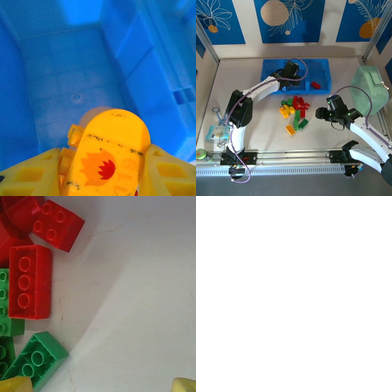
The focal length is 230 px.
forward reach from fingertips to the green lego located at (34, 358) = 0.087 m
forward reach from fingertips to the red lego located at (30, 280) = 0.117 m
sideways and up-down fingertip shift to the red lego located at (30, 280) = left 0.062 m, up 0.003 m
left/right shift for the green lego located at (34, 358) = left 0.058 m
